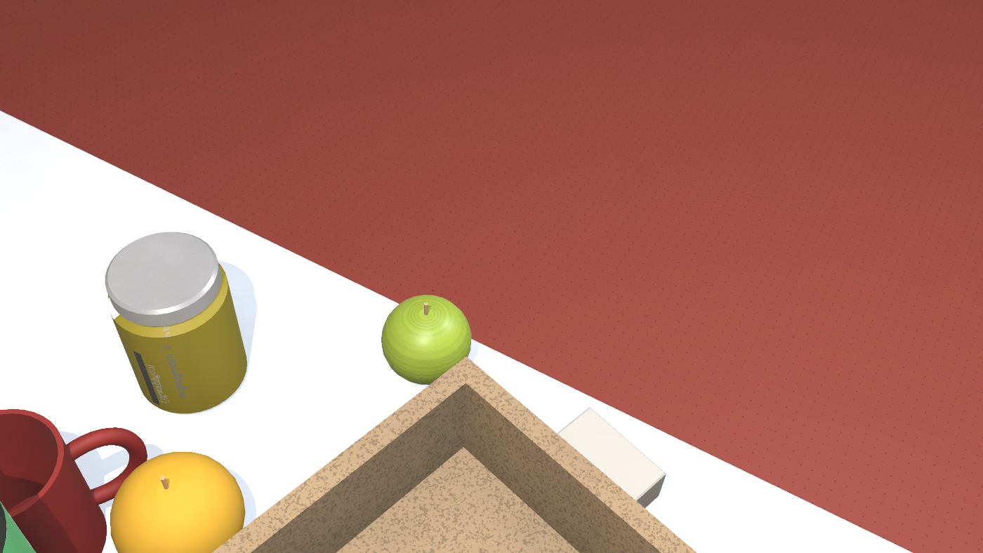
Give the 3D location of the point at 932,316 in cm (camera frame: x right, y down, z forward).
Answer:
(67.2, 6.0, 151.3)

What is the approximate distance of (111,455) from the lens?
2.055 feet

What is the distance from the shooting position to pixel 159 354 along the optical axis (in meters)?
0.59

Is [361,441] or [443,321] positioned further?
[443,321]

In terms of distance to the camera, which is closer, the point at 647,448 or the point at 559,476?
the point at 559,476

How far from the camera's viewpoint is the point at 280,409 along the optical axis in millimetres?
654

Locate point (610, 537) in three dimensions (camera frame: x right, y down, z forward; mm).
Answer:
(66, 145, 552)

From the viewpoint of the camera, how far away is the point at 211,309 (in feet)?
1.94

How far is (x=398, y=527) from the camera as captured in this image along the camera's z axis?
59.9cm

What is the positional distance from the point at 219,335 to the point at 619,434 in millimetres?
254

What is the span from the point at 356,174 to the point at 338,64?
30.1cm

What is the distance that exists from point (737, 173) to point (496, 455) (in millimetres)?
1208

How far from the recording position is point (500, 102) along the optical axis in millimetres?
1802

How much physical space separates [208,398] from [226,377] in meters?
0.02

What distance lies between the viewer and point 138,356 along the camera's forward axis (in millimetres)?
601

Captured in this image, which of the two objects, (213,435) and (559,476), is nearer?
(559,476)

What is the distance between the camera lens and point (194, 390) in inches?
24.61
